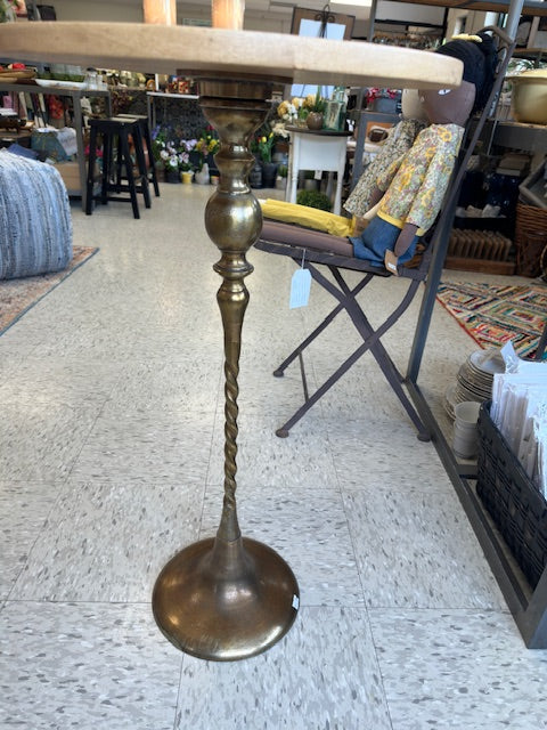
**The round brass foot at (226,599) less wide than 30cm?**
Yep

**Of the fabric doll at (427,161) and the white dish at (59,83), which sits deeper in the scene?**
The white dish

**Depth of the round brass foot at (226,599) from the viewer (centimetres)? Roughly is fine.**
105cm

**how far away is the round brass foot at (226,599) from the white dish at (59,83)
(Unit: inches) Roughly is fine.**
110in

